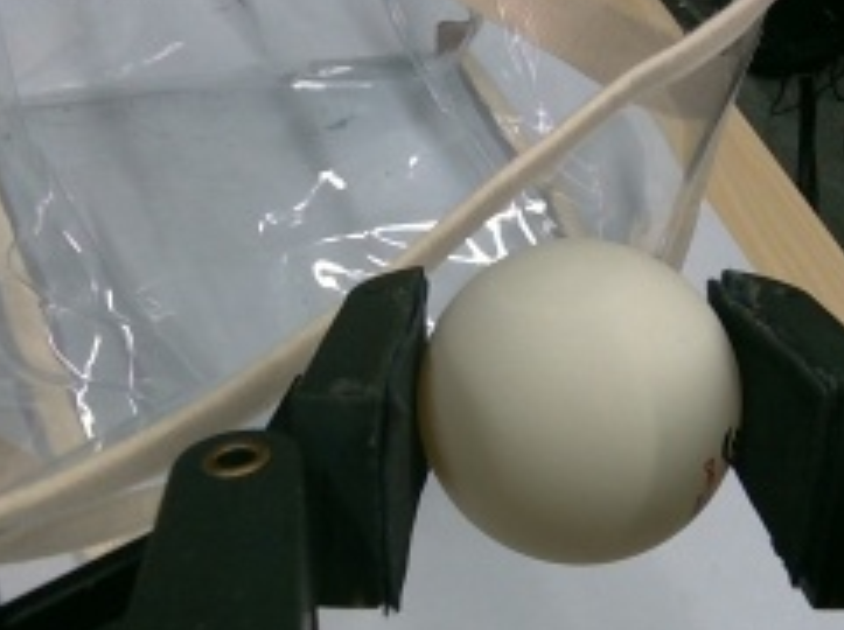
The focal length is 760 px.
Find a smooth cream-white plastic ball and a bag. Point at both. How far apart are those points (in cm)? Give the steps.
Smooth cream-white plastic ball: pixel (579, 369), depth ≈ 8.3 cm
Bag: pixel (169, 99), depth ≈ 35.6 cm
Difference across the image ≈ 19.3 cm
Depth difference = 35.6 - 8.3 = 27.3 cm
Straight-line distance = sqrt(difference across the image^2 + depth difference^2) = sqrt(19.3^2 + 27.3^2) = 33.4 cm
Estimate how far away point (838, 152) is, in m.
1.532
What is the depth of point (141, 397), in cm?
28.6
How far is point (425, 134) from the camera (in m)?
0.396
